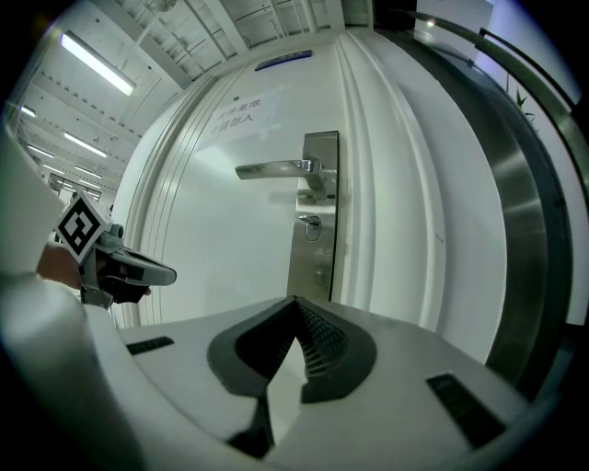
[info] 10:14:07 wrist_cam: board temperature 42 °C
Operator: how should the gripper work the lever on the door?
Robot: grip it gently and push down
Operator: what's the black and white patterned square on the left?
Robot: a fiducial marker tag
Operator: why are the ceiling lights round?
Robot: they aren't, they're long strips
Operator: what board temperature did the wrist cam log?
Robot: 42 °C
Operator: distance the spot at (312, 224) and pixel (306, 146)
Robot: 165 mm
